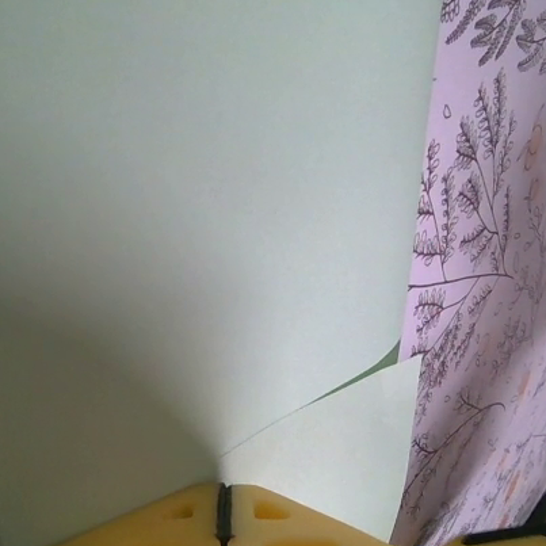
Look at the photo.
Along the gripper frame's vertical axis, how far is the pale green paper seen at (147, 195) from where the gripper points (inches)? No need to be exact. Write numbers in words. up two inches
